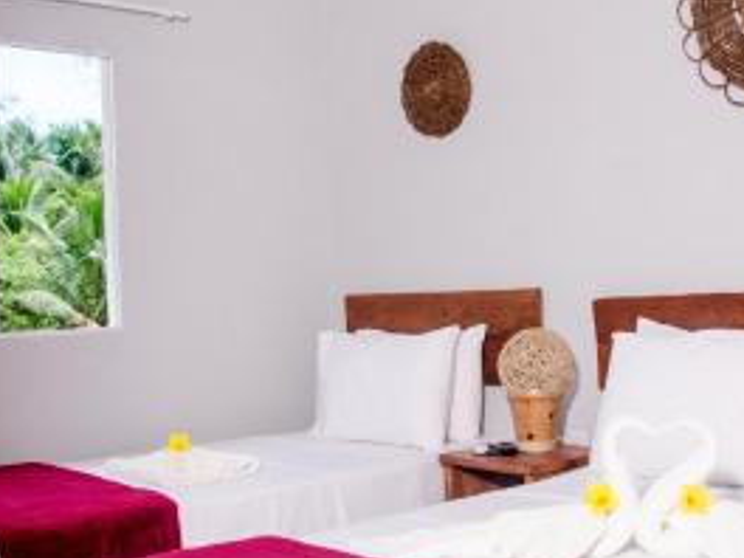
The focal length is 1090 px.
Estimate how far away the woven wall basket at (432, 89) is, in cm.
398.0
